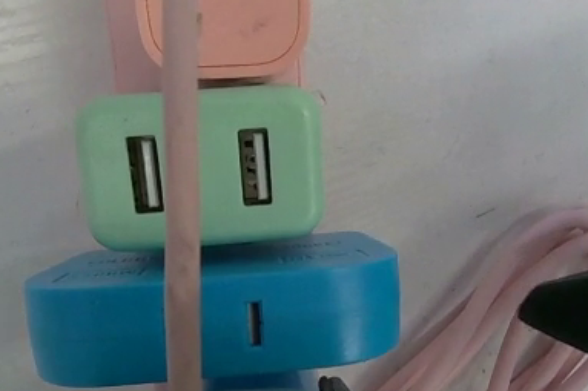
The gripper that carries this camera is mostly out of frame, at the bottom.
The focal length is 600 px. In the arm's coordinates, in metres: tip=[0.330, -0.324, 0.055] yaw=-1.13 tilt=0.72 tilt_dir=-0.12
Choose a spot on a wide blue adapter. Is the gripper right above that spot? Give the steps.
Wide blue adapter: at (297, 302)
Going straight down, the gripper lands at: (211, 332)
Error right in the image ≈ -0.007 m (measured parallel to the ground, though from here the point appears right of the landing spot)
Error up in the image ≈ 0.031 m
Image right, in the arm's axes = (cos(yaw), sin(yaw)) = (cos(-1.13), sin(-1.13)) = (0.427, -0.904)
Image up, in the arm's axes = (-sin(yaw), cos(yaw)) = (0.904, 0.427)
Move = error right * image right + error up * image up = -0.007 * (0.427, -0.904) + 0.031 * (0.904, 0.427) = (0.025, 0.020) m
Target = tip + move = (0.330, -0.324) + (0.025, 0.020) = (0.355, -0.304) m
Length of the move = sqrt(0.025^2 + 0.020^2) = 0.032 m
Lined up (within 0.02 m)? 0.032 >= 0.02, so no
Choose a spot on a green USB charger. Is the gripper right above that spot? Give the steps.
Green USB charger: at (260, 129)
Going straight down, the gripper lands at: (211, 332)
Error right in the image ≈ -0.011 m (measured parallel to the ground, though from here the point appears right of the landing spot)
Error up in the image ≈ 0.061 m
Image right, in the arm's axes = (cos(yaw), sin(yaw)) = (cos(-1.13), sin(-1.13)) = (0.427, -0.904)
Image up, in the arm's axes = (-sin(yaw), cos(yaw)) = (0.904, 0.427)
Move = error right * image right + error up * image up = -0.011 * (0.427, -0.904) + 0.061 * (0.904, 0.427) = (0.050, 0.036) m
Target = tip + move = (0.330, -0.324) + (0.050, 0.036) = (0.380, -0.288) m
Length of the move = sqrt(0.050^2 + 0.036^2) = 0.062 m
Lined up (within 0.02 m)? 0.062 >= 0.02, so no
